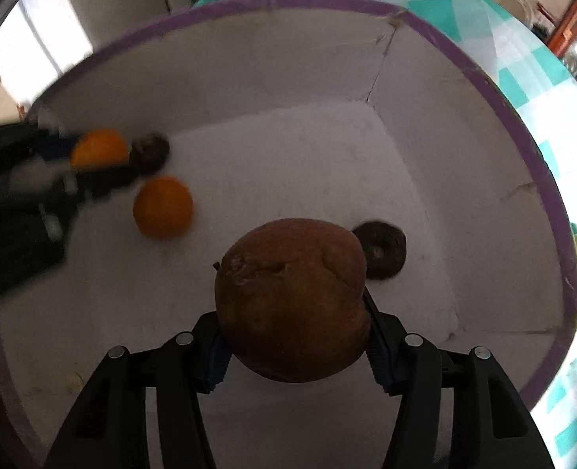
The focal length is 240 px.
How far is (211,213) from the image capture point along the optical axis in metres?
0.177

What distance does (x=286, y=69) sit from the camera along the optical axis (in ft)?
0.538

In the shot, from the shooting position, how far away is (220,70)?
0.152 metres

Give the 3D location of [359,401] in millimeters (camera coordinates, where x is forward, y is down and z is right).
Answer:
(142, 123, 50)

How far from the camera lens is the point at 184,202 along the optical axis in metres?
0.152

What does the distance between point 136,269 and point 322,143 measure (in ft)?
0.609

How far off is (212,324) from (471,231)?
17.1 cm

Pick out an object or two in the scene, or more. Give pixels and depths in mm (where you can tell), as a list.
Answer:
- box [258, 58]: 149 mm
- loose orange [163, 206]: 140 mm
- large brown fruit [293, 298]: 67 mm
- cloth [565, 101]

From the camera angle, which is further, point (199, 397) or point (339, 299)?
point (199, 397)

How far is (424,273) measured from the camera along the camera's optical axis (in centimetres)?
16.6

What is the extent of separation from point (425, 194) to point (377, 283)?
0.284 ft

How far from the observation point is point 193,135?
197 millimetres

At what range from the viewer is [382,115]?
0.200 meters

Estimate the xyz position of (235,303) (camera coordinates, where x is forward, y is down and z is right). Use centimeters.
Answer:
(7.3, 2.1, -1.7)

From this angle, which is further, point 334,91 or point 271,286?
point 334,91

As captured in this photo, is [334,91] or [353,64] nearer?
[353,64]

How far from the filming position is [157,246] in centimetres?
16.9

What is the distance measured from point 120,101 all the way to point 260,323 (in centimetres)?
19.6
